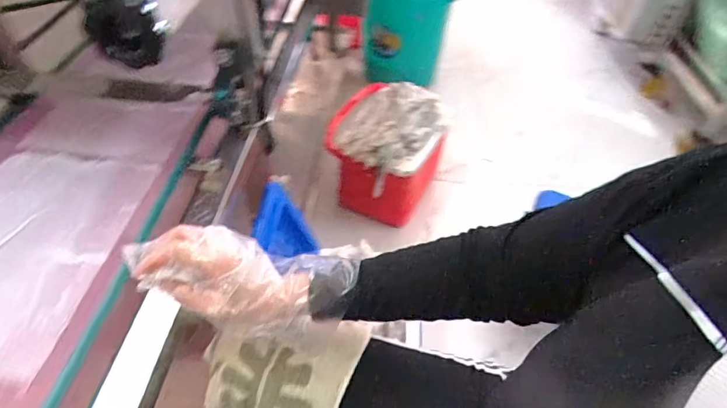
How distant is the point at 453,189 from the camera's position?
134.0cm

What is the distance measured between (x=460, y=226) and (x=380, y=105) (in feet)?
1.446

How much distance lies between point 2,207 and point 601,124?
5.467ft

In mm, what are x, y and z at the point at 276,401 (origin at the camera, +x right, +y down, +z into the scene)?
(-86, 195, 455)

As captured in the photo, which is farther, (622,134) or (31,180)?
(622,134)

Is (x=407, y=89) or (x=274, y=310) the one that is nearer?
(x=274, y=310)

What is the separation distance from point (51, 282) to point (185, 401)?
0.260 meters

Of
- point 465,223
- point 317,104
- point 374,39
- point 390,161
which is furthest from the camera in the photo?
point 374,39

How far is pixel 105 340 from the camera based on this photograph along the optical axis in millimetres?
632

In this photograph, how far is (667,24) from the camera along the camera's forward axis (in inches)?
59.02

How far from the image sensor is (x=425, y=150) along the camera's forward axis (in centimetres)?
109.7

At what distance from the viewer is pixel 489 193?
54.75 inches

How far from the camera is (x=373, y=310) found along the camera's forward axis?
444 mm

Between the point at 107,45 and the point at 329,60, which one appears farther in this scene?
the point at 329,60

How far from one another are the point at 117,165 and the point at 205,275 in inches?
11.61

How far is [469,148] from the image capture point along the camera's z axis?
4.725 feet

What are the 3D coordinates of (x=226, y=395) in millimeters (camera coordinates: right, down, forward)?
(-140, 195, 469)

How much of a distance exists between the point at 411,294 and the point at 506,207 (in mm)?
1067

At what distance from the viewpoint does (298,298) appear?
424 mm

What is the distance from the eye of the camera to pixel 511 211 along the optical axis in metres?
1.430

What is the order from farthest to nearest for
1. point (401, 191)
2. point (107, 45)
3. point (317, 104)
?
point (317, 104), point (401, 191), point (107, 45)

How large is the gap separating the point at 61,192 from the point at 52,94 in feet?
0.590

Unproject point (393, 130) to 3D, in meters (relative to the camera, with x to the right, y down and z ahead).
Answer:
(0.070, -0.171, 1.067)
